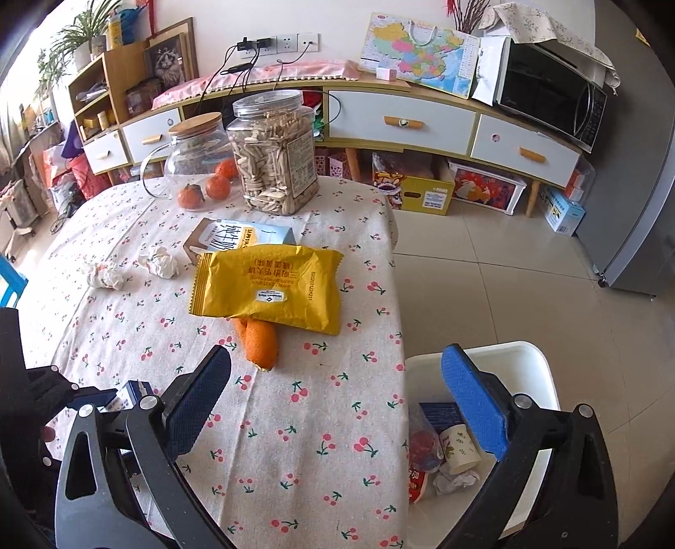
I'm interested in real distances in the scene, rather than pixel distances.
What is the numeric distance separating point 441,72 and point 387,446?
1015mm

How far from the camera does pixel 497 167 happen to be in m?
0.732

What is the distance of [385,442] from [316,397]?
6.4cm

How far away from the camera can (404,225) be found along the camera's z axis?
796mm

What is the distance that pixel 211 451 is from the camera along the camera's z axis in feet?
0.482

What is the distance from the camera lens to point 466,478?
291 millimetres

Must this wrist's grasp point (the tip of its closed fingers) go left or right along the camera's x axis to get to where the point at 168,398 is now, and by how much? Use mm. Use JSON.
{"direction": "left", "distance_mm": 56}

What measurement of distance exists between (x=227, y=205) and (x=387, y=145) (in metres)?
0.614

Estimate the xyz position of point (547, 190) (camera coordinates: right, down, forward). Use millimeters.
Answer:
(952, -388, 847)

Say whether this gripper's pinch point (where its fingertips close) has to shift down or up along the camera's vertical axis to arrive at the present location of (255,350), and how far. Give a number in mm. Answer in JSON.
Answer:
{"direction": "down", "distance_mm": 20}

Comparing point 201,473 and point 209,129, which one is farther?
point 209,129

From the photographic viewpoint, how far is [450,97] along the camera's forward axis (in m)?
0.634

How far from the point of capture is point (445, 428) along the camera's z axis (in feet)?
1.178

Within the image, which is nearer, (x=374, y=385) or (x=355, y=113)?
(x=374, y=385)

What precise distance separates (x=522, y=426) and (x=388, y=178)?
0.808 metres

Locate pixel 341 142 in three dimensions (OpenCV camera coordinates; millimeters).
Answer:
(11, -433, 767)

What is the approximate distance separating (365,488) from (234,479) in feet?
0.311

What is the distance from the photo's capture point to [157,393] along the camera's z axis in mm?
172

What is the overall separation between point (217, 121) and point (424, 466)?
1.996 ft

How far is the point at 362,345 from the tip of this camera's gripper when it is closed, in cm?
9.1

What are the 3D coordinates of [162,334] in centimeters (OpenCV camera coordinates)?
(-17.4, 5.8, 21.1)

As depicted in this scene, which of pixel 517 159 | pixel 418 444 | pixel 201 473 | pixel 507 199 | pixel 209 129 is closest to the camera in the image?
pixel 201 473

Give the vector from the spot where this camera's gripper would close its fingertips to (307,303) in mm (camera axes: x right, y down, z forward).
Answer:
(-26, -14, 87)

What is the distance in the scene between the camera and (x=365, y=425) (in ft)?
0.562

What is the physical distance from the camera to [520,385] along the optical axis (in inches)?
10.51

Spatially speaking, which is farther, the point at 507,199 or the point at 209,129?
the point at 507,199

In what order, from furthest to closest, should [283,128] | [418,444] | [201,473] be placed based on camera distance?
[418,444]
[283,128]
[201,473]
